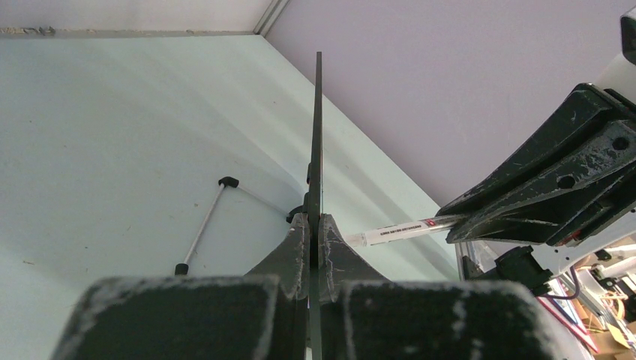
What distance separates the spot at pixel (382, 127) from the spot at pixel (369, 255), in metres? 0.464 m.
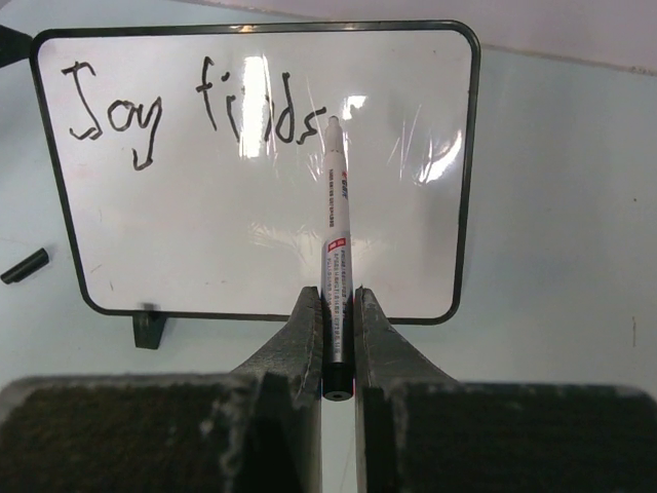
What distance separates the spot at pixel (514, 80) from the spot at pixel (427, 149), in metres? 0.266 m.
